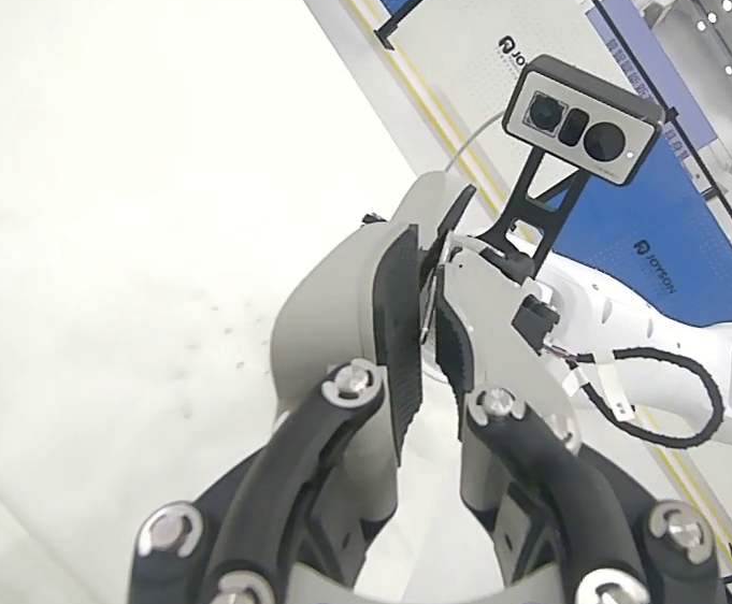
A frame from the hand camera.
(1) Which object, the spot at pixel 39,313 or the spot at pixel 161,68, has more distance to the camera?
Solution: The spot at pixel 161,68.
(2) Which object, the spot at pixel 233,195 or the spot at pixel 11,303, has more distance to the camera?
Solution: The spot at pixel 233,195.
(3) Which object, the spot at pixel 42,131 or the spot at pixel 58,451, has more distance to the camera?
Solution: The spot at pixel 42,131.
(4) please estimate depth for the spot at pixel 451,103
Solution: Around 3.202 m.
(5) how far away is the spot at pixel 39,313 from the spot at pixel 451,103
Solution: Around 3.266 m.
